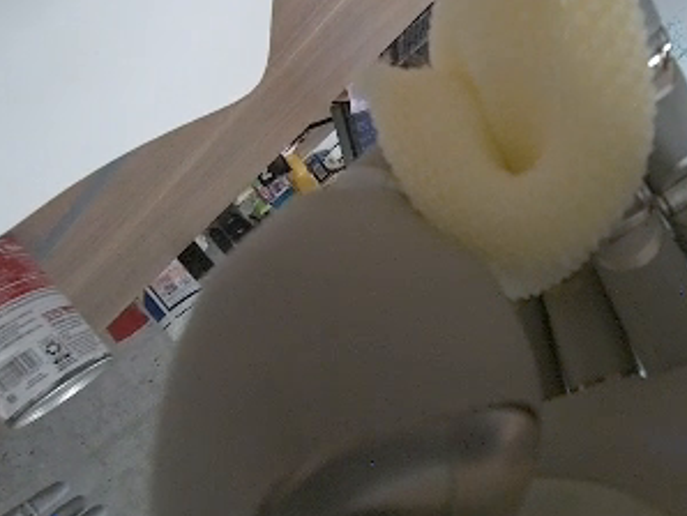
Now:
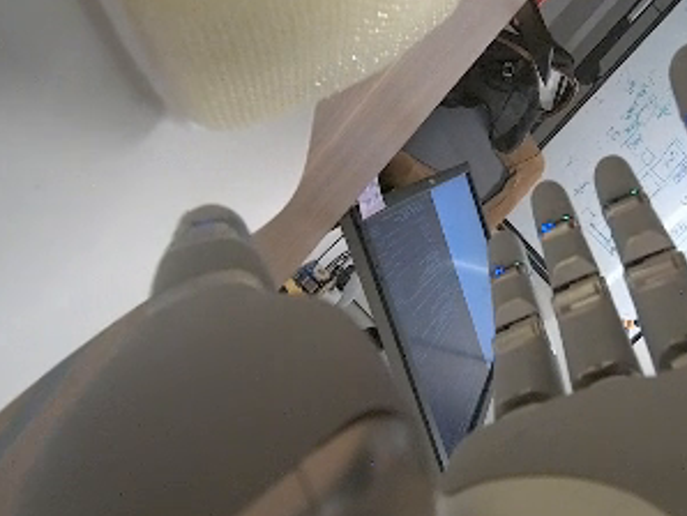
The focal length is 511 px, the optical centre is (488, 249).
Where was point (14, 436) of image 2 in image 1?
[75, 217]
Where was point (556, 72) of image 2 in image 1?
out of view
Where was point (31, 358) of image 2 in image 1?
[92, 154]
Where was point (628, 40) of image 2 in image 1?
out of view
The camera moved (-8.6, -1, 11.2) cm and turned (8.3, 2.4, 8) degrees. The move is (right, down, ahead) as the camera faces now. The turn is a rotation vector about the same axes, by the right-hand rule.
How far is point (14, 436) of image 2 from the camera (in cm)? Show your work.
Match in image 1: (75, 217)
Lens distortion: small, but non-square pixels can throw off triangulation
Depth ≈ 26.2 cm
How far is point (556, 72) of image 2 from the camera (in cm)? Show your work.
Match in image 1: out of view, so can't triangulate
Depth ≈ 146.8 cm
